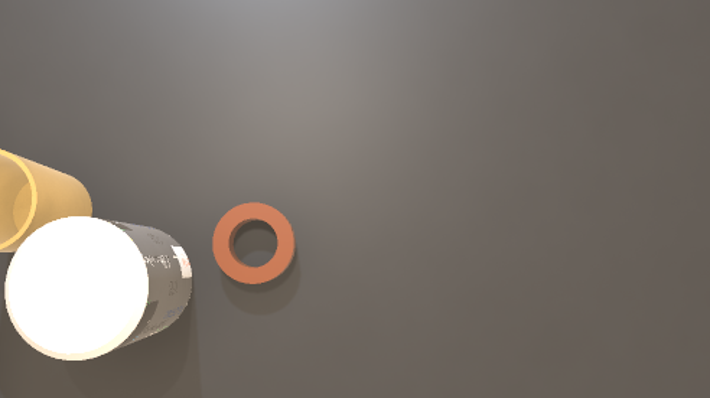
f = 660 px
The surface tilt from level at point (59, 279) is 0 degrees.
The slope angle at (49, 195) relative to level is 88 degrees.
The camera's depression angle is 85 degrees.
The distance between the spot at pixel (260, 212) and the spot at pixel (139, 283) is 0.112m.
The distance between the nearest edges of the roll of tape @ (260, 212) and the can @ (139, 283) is 0.020m.
